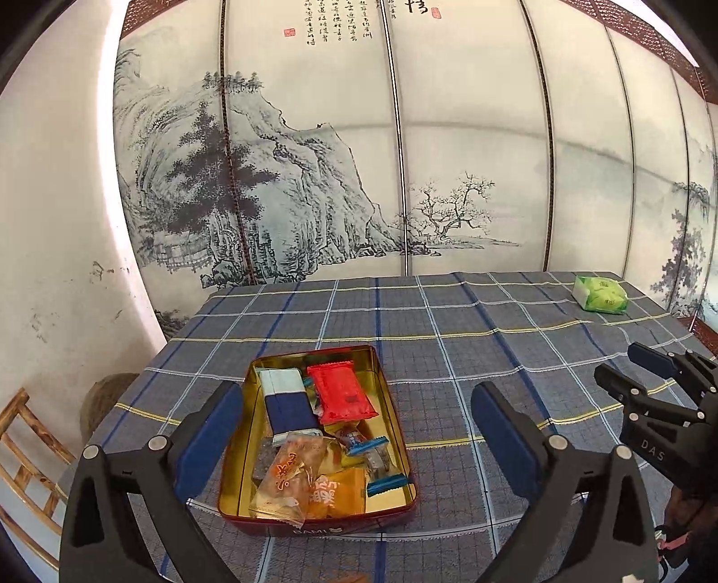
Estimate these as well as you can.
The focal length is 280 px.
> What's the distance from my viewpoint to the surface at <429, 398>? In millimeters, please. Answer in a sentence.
Seen from the camera, the surface at <429, 398> lies at a depth of 336 mm.
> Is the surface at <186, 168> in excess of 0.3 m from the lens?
yep
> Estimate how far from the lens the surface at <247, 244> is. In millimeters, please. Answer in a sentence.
The surface at <247, 244> is at a depth of 809 mm.
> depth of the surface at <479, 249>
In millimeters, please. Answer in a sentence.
Looking through the camera, the surface at <479, 249> is about 809 mm away.
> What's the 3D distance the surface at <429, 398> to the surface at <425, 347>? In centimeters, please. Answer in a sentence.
In the real scene, the surface at <429, 398> and the surface at <425, 347> are separated by 11.7 cm, point to point.
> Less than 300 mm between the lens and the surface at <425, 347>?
nope
